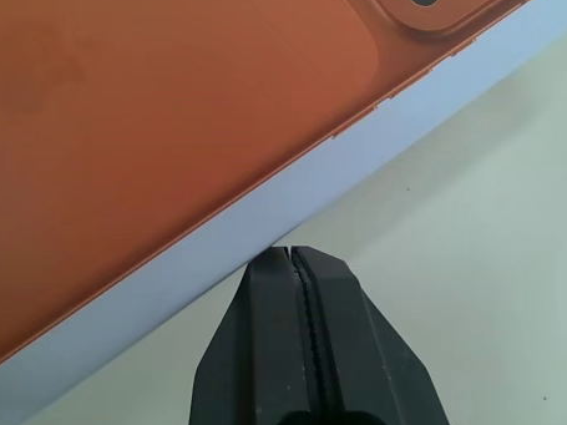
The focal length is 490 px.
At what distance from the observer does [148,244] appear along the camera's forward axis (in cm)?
9.1

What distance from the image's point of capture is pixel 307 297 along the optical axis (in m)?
0.078

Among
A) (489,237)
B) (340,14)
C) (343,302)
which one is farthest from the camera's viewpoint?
(489,237)

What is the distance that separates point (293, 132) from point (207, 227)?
0.026 m

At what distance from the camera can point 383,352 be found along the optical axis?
0.227 ft

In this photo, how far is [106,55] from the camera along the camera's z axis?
0.091 metres

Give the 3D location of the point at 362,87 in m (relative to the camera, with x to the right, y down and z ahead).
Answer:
(0.016, -0.025, 0.102)

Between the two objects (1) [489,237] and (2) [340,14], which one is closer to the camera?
(2) [340,14]

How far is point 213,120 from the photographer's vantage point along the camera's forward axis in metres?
0.095

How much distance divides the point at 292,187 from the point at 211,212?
0.054 ft

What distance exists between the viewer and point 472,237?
14.7 cm

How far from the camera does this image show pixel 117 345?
0.268 ft

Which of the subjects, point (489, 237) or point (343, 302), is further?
point (489, 237)

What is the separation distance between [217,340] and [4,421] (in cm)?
4.1

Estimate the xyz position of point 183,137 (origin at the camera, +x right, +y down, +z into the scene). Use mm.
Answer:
(-19, -14, 94)

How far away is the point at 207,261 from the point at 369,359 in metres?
0.034

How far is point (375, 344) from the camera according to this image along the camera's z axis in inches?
2.68

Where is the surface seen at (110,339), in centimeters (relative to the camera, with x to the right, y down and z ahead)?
(-2.9, 2.2, 8.1)

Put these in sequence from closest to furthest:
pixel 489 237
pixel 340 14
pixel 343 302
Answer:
pixel 343 302 → pixel 340 14 → pixel 489 237

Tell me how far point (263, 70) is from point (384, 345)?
5.7 cm

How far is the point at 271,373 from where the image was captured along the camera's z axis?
2.42 inches

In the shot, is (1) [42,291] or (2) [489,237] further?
(2) [489,237]
